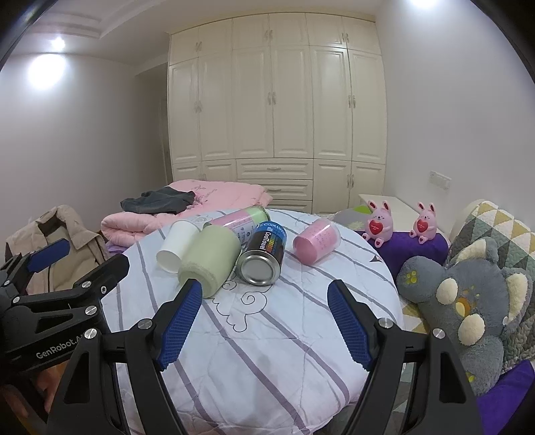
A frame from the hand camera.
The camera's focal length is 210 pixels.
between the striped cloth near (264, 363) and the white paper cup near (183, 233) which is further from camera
The white paper cup
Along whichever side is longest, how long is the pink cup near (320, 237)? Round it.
Approx. 9 cm
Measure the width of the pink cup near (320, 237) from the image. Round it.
Approx. 6 cm
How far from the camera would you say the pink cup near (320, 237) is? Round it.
Approx. 34 cm
